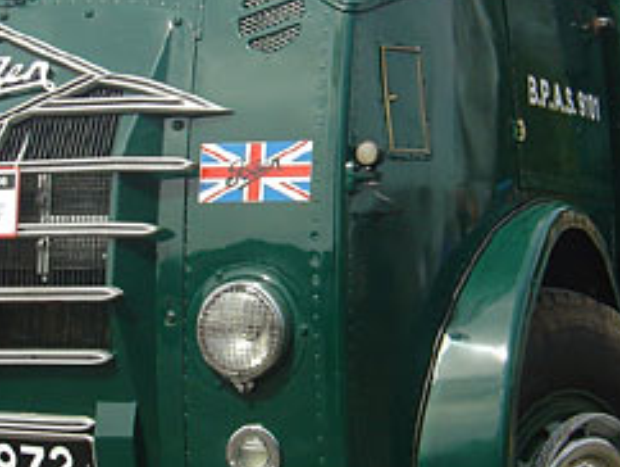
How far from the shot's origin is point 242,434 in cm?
415

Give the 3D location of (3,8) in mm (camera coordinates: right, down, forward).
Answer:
(-915, -670, 4592)

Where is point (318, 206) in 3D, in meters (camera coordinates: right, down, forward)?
(0.02, -0.07, 4.13)

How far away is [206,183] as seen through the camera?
4.23 m

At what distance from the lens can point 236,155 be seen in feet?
13.9

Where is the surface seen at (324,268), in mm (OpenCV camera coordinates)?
(38, 92, 4101)

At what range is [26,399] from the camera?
440 centimetres

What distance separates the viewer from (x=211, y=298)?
4.17 metres

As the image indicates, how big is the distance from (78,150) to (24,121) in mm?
194

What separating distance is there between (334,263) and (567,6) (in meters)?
1.93

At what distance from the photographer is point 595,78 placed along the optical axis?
575 centimetres

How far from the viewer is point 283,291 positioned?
4.12 m

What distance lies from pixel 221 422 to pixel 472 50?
4.57 ft

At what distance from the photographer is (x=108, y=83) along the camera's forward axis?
4326 mm

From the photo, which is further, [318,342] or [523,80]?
[523,80]

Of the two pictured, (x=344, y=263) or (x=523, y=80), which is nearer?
(x=344, y=263)

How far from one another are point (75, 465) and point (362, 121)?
1239mm

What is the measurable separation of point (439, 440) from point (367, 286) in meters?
0.46

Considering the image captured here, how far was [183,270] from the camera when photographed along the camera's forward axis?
4241mm

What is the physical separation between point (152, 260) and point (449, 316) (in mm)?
861
